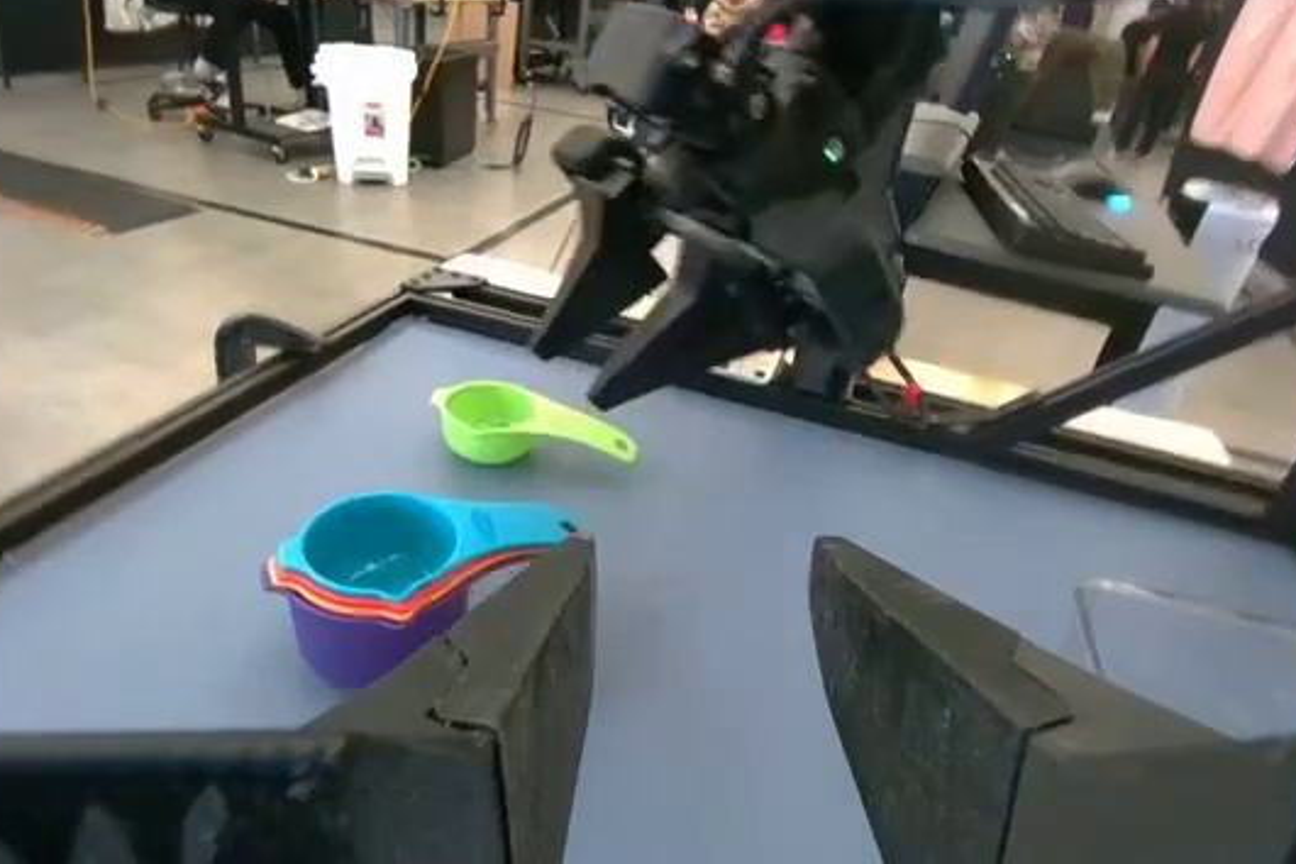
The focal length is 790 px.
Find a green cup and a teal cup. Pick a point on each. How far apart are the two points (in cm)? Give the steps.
Green cup: at (506, 425), depth ≈ 53.8 cm
Teal cup: at (386, 547), depth ≈ 37.7 cm
Gap in the image plane ≈ 6.7 cm
Depth gap = 53.8 - 37.7 = 16.1 cm
Total distance = √(gap in the image plane² + depth gap²) = √(6.7² + 16.1²) = 17.4 cm
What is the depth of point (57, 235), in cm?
290.3
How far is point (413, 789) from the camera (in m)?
0.04
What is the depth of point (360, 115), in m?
3.69
